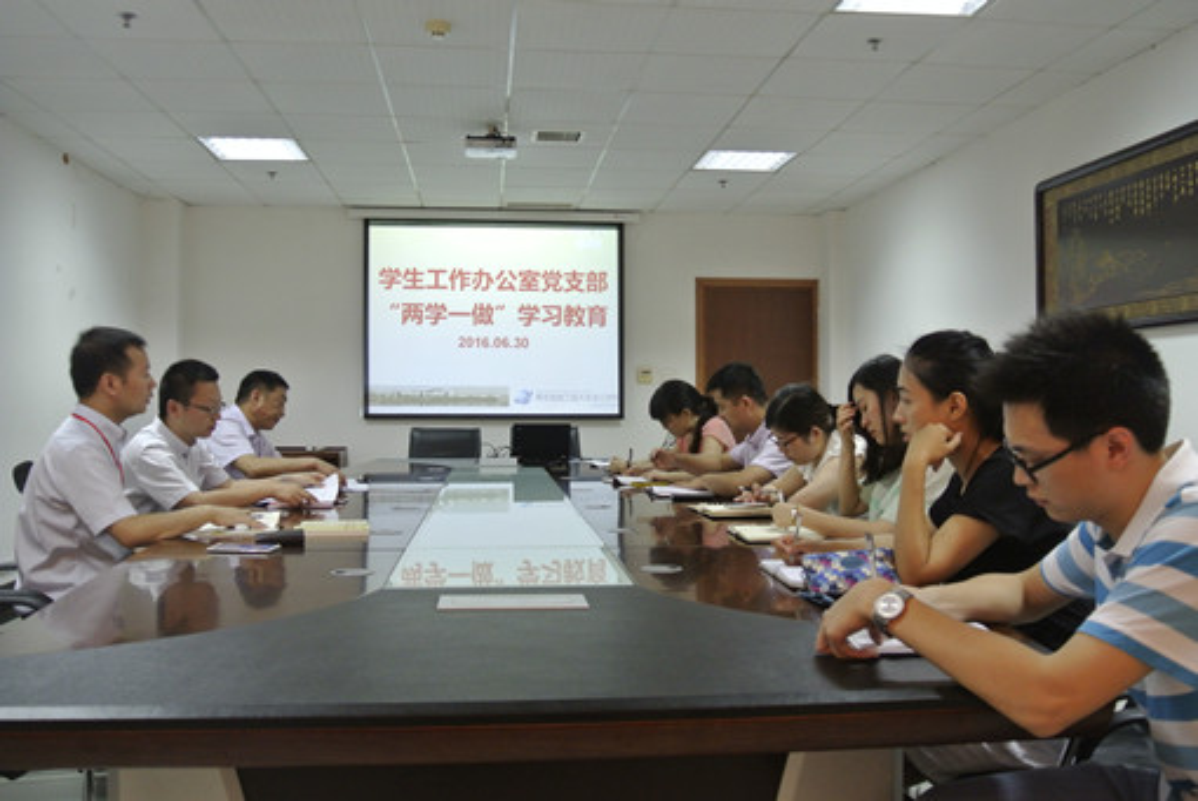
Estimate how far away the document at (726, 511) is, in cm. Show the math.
Edges: (694, 511), (771, 511)
Actual size: about 24.0 cm
Size in the image = 771 - 694 = 77 px
Focal length: about 1130 px
Depth = focal length * actual size / size in the image = 1130 * 24.0 / 77 = 352.2 cm
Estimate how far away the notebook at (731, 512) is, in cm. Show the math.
Edges: (694, 511), (771, 511)
Actual size: about 24.0 cm
Size in the image = 771 - 694 = 77 px
Depth = focal length * actual size / size in the image = 1130 * 24.0 / 77 = 352.2 cm
